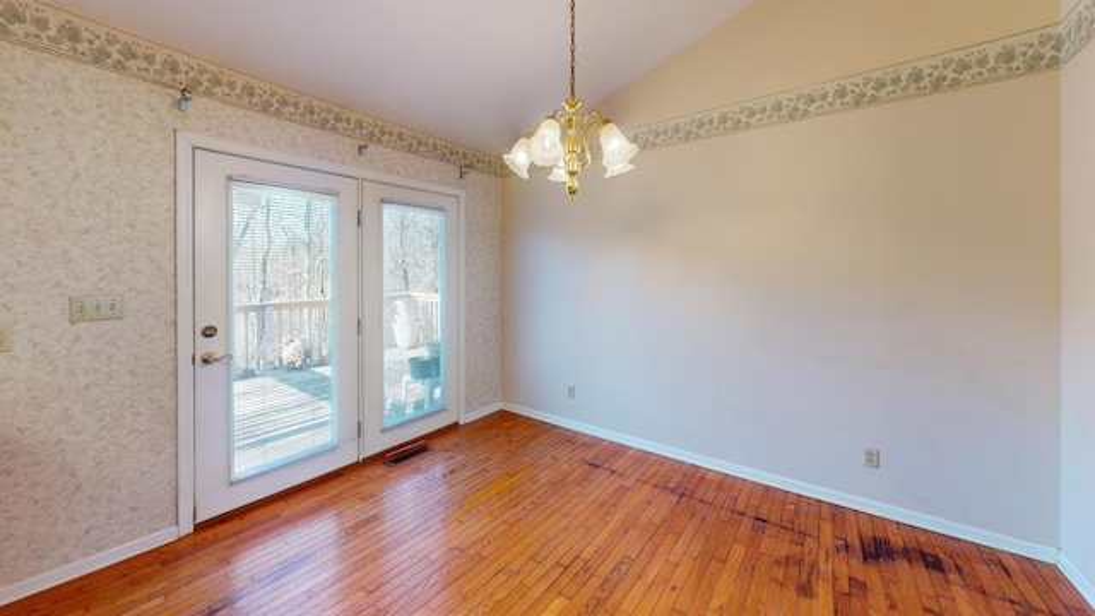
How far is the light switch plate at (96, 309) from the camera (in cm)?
200.2
